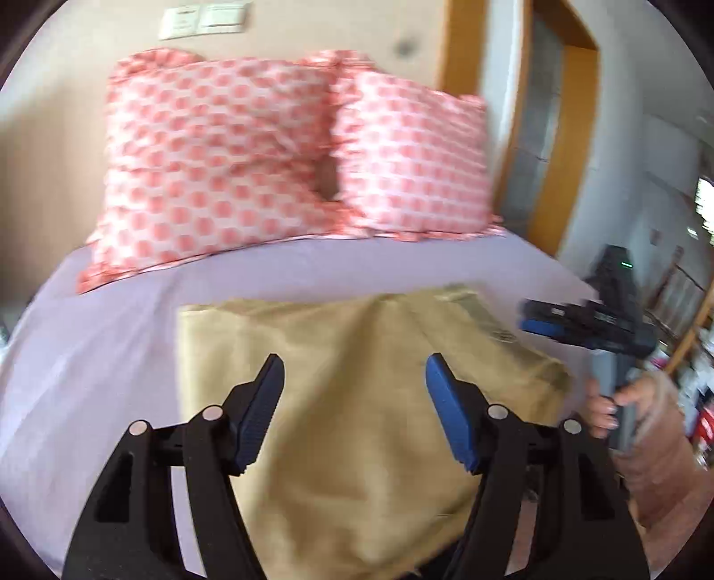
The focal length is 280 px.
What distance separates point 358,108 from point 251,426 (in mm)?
576

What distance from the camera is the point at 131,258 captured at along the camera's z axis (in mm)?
305

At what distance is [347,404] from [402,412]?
0.150 feet

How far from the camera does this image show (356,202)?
0.523 meters

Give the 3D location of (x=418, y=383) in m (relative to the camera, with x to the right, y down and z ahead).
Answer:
(0.056, 0.083, 0.231)

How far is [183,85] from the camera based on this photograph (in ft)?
0.973

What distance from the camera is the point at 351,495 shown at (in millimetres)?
143

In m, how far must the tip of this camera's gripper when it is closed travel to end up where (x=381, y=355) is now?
0.117

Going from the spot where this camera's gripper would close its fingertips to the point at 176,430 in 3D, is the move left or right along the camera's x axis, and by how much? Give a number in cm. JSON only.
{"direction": "left", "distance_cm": 5.9}

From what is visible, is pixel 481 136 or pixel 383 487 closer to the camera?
pixel 383 487

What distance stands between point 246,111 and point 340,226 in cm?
27.9

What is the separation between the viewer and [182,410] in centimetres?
17.2

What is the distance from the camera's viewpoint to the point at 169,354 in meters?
0.217

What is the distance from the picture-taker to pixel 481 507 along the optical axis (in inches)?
1.61

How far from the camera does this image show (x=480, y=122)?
549 mm

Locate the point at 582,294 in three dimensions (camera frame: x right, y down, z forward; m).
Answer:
(0.497, 0.007, 0.451)

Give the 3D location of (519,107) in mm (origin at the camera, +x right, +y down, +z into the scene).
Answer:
(584, -659, 683)

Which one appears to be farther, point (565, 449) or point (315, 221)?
point (315, 221)

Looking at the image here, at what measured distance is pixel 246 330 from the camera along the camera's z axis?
22.4 cm

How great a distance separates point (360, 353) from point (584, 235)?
74.78 inches

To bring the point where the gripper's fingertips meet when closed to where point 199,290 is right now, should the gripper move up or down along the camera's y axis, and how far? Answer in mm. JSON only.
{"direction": "up", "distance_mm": 36}

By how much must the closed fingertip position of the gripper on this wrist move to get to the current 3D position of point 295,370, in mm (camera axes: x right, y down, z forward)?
(-47, 26, 70)

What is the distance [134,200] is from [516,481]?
48.3 centimetres

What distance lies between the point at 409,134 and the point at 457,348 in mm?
416

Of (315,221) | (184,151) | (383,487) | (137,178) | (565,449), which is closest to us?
(565,449)

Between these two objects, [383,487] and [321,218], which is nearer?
[383,487]

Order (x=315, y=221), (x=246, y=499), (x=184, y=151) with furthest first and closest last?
(x=315, y=221), (x=184, y=151), (x=246, y=499)
